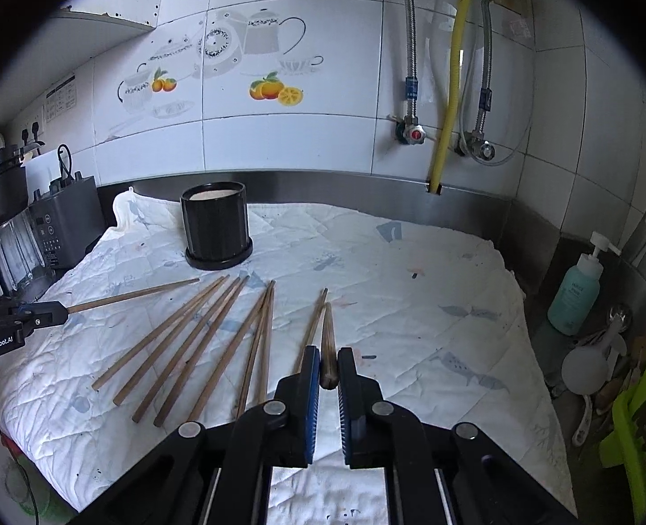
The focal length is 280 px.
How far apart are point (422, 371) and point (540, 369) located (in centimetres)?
16.6

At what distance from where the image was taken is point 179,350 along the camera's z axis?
0.25 metres

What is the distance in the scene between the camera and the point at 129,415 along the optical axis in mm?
172

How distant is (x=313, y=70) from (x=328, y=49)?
1.98 inches

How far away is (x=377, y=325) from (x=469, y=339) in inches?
4.43

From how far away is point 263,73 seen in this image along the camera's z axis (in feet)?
1.31

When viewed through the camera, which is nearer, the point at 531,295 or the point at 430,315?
the point at 430,315

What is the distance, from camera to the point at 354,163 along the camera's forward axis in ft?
1.58

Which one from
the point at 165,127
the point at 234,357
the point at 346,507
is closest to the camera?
the point at 346,507

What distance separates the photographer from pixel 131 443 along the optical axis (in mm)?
149

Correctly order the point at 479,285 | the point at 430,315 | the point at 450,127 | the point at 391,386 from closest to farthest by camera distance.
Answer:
the point at 391,386 < the point at 430,315 < the point at 479,285 < the point at 450,127

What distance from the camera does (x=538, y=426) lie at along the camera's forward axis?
0.554 ft

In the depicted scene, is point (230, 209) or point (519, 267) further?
point (519, 267)

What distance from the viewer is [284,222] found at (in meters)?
0.50

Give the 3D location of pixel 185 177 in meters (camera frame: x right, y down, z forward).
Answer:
(-0.273, -0.174, 0.480)

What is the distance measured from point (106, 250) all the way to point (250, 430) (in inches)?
22.13

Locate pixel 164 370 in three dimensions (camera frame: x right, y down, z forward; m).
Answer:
(-0.156, 0.103, 0.221)

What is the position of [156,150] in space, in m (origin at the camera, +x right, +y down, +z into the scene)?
(-0.355, -0.247, 0.473)

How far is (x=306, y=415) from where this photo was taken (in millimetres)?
73

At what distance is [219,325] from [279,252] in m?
0.18

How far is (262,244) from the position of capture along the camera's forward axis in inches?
18.11

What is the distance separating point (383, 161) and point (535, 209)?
31.6cm

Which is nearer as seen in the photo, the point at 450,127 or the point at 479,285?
the point at 479,285
